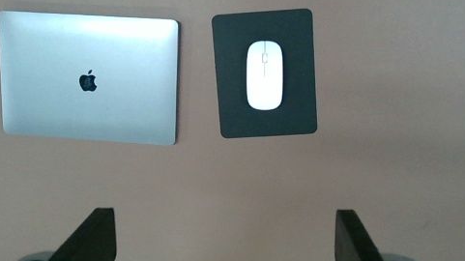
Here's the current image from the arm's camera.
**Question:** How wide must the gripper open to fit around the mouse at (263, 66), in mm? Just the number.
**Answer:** 58

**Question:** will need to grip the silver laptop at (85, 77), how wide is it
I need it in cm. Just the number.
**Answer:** 21.0

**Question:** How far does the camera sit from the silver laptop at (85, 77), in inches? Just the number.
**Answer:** 24.8

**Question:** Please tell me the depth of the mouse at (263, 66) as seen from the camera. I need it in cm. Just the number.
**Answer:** 60.5

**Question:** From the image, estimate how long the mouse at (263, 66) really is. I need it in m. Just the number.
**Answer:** 0.112

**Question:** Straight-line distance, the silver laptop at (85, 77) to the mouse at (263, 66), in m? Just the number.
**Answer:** 0.300

